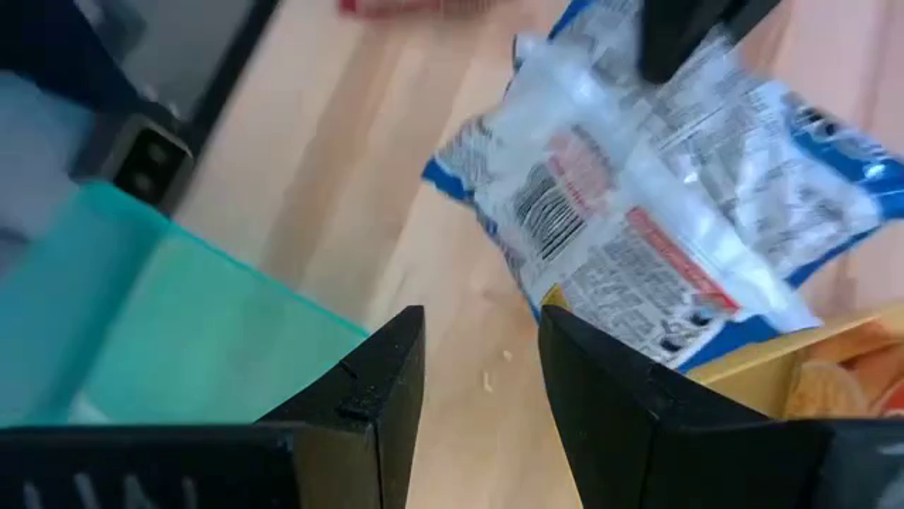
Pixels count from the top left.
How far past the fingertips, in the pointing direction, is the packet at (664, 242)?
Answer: 0.4 inches
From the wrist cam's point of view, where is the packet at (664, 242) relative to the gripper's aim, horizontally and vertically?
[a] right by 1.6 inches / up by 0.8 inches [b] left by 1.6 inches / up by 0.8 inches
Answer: [a] right by 1.6 inches / up by 0.8 inches
